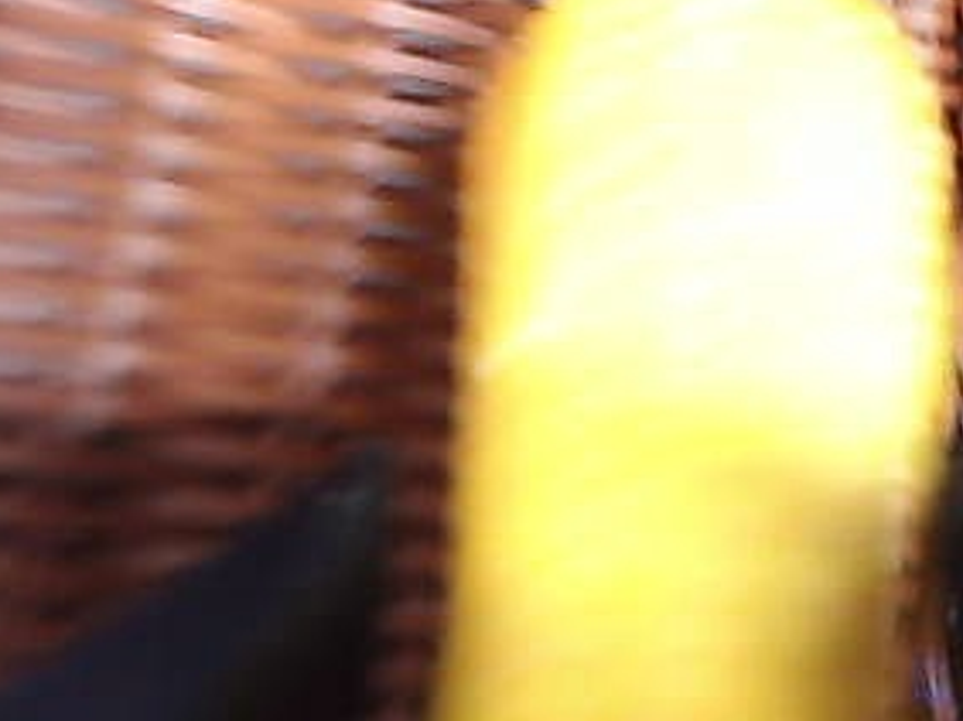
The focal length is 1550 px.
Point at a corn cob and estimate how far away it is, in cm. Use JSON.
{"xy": [688, 418], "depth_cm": 11.8}
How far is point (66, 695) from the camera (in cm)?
8.9
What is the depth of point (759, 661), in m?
0.11
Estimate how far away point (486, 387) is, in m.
0.12
